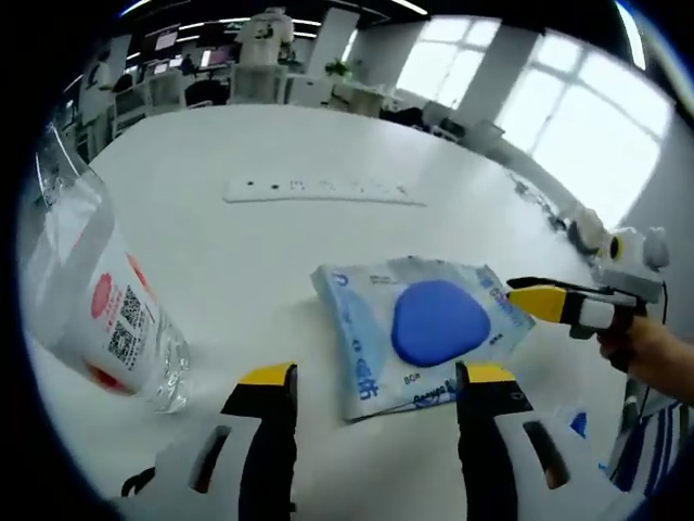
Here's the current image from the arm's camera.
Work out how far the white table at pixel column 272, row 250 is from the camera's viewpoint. The camera is 0.197 m from the white table at pixel column 272, row 250.
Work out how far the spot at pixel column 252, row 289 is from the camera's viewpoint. The camera is 0.165 m from the spot at pixel column 252, row 289.
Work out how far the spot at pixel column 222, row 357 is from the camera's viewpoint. The camera is 0.122 m from the spot at pixel column 222, row 357.
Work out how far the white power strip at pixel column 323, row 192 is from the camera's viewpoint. The camera is 0.284 m from the white power strip at pixel column 323, row 192.
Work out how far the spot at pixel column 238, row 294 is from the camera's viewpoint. The camera is 0.157 m from the spot at pixel column 238, row 294.
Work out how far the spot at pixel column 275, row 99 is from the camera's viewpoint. The camera is 1.322 m from the spot at pixel column 275, row 99.
